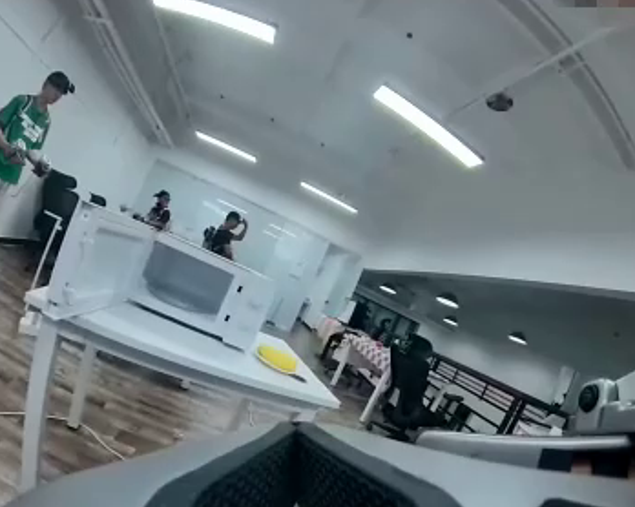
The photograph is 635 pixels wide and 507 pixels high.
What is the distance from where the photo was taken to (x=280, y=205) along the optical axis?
231.93 inches

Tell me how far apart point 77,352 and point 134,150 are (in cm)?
488.7

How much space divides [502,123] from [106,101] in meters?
5.38

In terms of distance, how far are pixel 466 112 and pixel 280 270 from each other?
4326 mm

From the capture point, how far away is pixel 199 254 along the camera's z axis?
81.9 cm

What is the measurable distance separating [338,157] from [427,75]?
2956 millimetres

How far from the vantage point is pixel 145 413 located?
4.071 feet

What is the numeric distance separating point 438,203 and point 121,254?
199.87 inches

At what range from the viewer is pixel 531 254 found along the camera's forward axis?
113.34 inches

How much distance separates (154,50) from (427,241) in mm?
5478

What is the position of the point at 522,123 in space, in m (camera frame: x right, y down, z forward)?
(2.256, -1.485, 2.607)

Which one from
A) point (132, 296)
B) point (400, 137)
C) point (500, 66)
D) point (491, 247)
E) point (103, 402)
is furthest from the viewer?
point (400, 137)

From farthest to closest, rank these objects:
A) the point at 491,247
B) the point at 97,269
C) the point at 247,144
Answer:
the point at 247,144
the point at 491,247
the point at 97,269

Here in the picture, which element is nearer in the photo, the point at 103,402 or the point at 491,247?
the point at 103,402

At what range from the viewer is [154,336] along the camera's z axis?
0.61m

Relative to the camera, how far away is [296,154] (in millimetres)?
5935

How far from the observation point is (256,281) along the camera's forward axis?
2.759ft

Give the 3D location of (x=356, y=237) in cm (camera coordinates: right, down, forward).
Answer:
(88.7, -35.8, 626.3)

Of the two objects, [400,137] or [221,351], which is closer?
[221,351]

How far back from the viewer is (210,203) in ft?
18.24

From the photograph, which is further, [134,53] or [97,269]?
[134,53]

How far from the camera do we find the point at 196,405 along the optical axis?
63.37 inches

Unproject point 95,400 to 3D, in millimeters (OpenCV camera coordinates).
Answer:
(-1211, 777, 1097)
